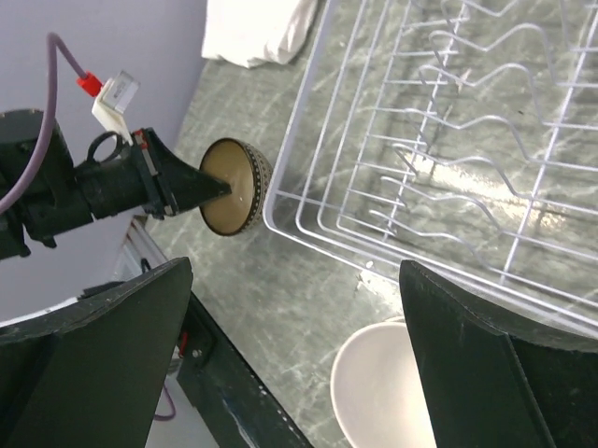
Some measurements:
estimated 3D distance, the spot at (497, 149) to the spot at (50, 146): 39.0 centimeters
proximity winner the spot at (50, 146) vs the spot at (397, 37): the spot at (50, 146)
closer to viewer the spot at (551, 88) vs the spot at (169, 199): the spot at (551, 88)
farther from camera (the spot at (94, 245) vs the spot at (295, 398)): the spot at (94, 245)
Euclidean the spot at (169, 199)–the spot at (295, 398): 27.3 centimeters
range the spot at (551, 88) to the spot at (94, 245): 81.7 centimeters
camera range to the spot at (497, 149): 32.4 centimeters
